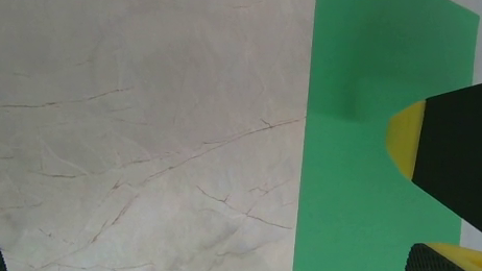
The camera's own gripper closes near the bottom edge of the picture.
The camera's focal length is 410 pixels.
[INFO] the green paper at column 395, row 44 sideways distance from gripper: 0.116 metres right
[INFO] TCP to the green paper along tool axis: 0.168 metres
